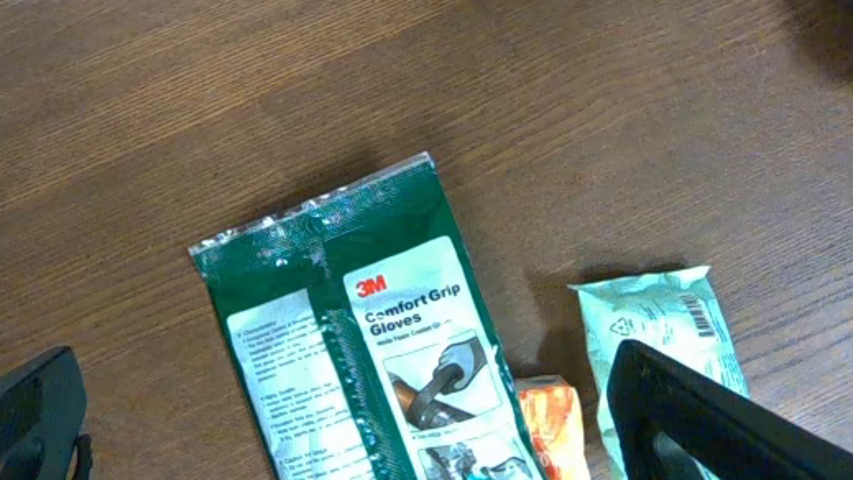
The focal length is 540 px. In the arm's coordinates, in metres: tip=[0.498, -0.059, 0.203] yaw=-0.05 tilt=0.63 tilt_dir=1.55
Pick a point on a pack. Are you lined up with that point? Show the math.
Pack: pixel (365, 347)
Where the gripper would land if lowered vertically: (353, 310)
Error right in the image ≈ 0.007 m
Error up in the image ≈ -0.019 m
Image right, in the arm's axes = (cos(yaw), sin(yaw)) = (cos(-0.05), sin(-0.05)) = (0.999, -0.050)
Image up, in the arm's axes = (-sin(yaw), cos(yaw)) = (0.050, 0.999)
Move = error right × image right + error up × image up = 0.007 × (0.999, -0.050) + (-0.019) × (0.050, 0.999) = (0.006, -0.019) m
New position = tip + move = (0.498, -0.059) + (0.006, -0.019) = (0.504, -0.078) m
Length of the move = √(0.006² + (-0.019)²) = 0.01992 m
Lined up (within 0.02 m)? 0.01992 < 0.02, so yes
